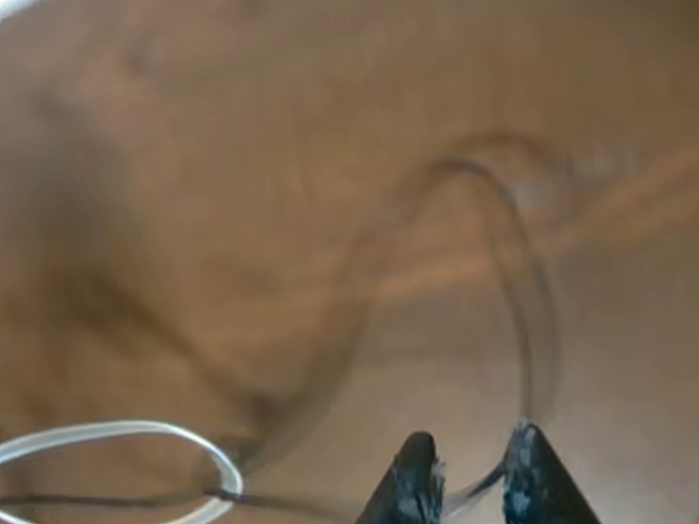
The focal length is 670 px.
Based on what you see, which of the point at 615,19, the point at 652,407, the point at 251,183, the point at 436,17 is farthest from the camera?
the point at 251,183

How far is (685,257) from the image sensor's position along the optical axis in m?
0.343

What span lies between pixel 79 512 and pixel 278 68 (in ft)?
1.147

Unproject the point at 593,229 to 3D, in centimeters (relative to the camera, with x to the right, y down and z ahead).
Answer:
(14.0, -1.9, 36.7)

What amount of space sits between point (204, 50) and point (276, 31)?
6.1 cm

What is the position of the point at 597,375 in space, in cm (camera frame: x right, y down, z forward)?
(13.9, 6.4, 35.9)

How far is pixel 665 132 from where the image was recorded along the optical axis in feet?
1.160

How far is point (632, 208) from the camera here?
0.358 metres

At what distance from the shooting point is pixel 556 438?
1.202ft

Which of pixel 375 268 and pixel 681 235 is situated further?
pixel 375 268

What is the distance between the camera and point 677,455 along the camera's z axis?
0.336 meters

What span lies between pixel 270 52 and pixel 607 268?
27.9 centimetres

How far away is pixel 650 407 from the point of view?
1.129 feet

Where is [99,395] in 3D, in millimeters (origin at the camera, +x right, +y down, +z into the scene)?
(-178, 97, 520)

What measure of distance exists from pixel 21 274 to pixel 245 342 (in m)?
0.216

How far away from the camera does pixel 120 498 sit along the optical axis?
502 mm

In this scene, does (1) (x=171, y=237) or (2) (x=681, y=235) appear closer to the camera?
(2) (x=681, y=235)

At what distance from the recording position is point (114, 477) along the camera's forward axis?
506 millimetres

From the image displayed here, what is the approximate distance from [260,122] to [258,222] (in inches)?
2.81

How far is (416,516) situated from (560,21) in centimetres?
37.6

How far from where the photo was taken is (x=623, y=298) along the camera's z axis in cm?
35.6

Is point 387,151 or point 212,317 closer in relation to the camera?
point 387,151

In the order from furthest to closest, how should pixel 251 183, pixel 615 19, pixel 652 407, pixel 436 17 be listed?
pixel 251 183, pixel 436 17, pixel 615 19, pixel 652 407
